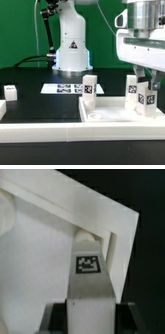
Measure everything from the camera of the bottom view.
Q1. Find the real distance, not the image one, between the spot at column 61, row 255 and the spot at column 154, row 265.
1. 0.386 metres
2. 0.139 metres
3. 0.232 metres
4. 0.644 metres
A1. 2

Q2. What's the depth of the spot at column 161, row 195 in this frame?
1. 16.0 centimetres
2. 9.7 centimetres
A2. 1

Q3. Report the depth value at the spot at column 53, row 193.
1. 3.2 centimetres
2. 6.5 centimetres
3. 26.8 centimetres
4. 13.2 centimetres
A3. 4

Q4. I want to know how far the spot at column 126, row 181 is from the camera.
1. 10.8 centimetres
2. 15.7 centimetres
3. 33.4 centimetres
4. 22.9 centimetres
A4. 2

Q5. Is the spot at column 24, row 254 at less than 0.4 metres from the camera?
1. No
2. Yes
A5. 2

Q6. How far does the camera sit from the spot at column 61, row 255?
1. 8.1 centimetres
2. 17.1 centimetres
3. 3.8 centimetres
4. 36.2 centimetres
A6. 2

